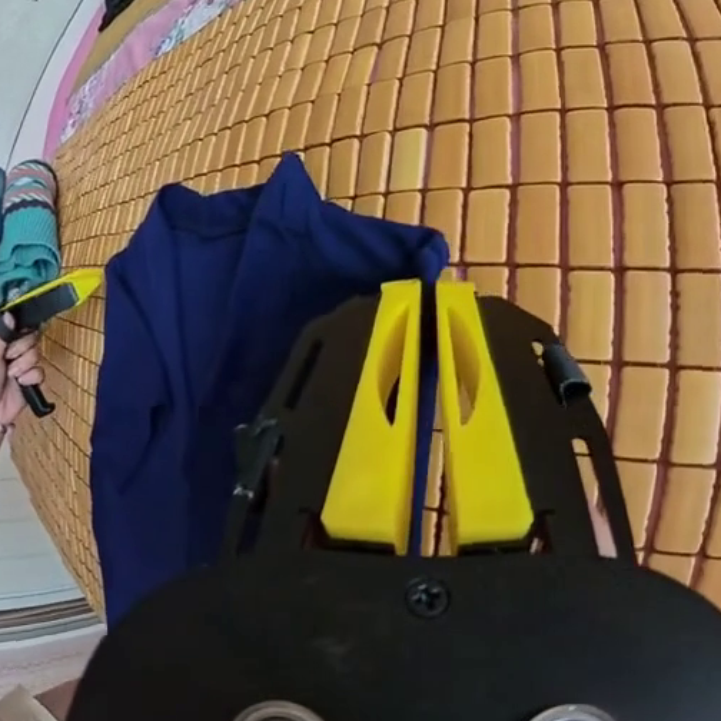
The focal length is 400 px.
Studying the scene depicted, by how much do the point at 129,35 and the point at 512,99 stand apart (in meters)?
0.93

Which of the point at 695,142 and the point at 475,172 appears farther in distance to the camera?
the point at 475,172

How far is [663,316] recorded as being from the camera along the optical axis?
12.9 centimetres

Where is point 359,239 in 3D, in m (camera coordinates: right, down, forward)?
(-0.001, -0.063, 0.202)

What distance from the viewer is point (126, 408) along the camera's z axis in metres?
0.36

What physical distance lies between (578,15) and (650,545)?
0.869ft

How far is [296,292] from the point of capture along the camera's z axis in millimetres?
234

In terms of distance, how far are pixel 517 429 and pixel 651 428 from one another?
105mm

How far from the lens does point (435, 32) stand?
0.19 m

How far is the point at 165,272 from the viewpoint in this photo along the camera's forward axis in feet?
1.06

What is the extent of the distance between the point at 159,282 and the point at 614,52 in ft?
1.21

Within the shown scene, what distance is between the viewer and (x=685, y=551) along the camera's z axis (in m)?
0.12

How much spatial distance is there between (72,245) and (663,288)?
74.6cm

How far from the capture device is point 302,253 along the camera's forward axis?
228 mm

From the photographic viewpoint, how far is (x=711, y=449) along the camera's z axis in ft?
0.39

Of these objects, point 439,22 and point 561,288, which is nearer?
point 561,288

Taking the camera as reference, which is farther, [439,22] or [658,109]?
[439,22]

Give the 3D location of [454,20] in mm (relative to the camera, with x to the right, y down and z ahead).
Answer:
(50, -204, 179)

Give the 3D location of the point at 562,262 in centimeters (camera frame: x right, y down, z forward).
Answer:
(8.7, -4.0, 15.3)

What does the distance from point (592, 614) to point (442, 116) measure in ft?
0.72

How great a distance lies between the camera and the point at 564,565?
0.05 meters
